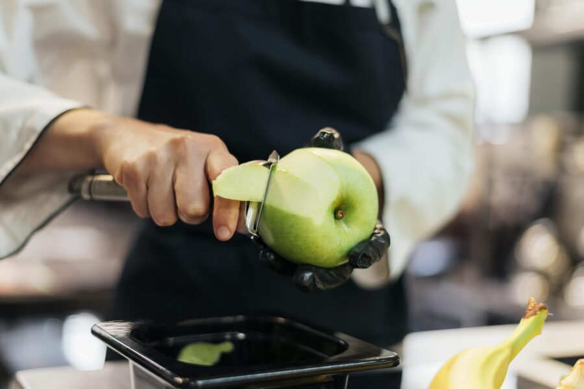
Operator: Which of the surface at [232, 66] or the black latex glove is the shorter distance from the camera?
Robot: black latex glove
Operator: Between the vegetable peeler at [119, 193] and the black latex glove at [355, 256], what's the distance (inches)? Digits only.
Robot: 7.0
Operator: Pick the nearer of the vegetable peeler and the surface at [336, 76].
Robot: vegetable peeler
